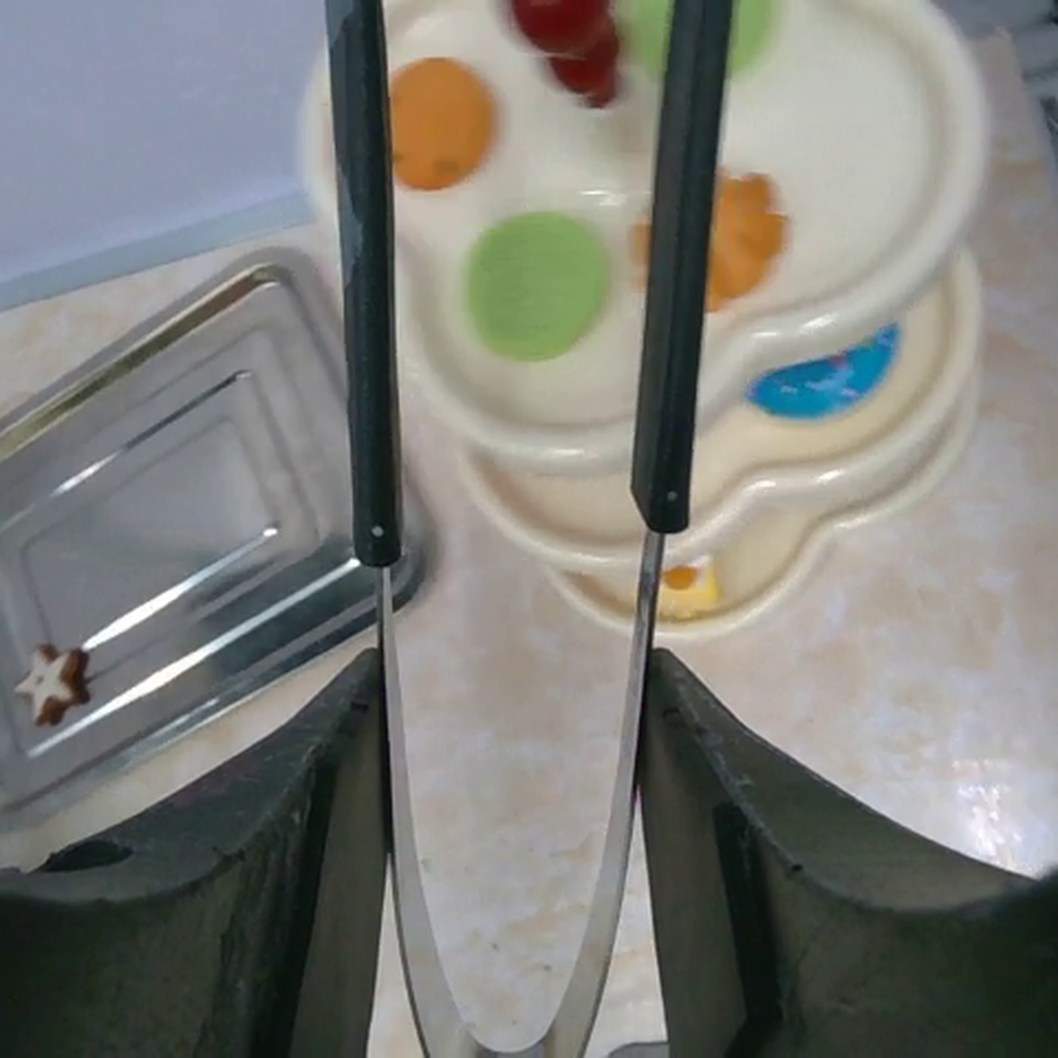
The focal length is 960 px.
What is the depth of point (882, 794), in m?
0.46
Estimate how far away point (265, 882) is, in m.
0.07
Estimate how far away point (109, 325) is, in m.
0.64
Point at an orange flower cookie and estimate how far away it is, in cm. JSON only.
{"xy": [439, 93], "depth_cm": 30.1}
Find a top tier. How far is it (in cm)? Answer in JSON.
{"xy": [854, 120], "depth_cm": 26.5}
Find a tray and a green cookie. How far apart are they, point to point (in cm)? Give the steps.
Tray: pixel (128, 530), depth: about 60.6 cm
Green cookie: pixel (536, 285), depth: about 28.4 cm
Offset in the image plane: about 27.3 cm
Depth offset = 60.6 - 28.4 = 32.2 cm
Distance = sqrt(offset in the image plane^2 + depth offset^2) = sqrt(27.3^2 + 32.2^2) = 42.2 cm
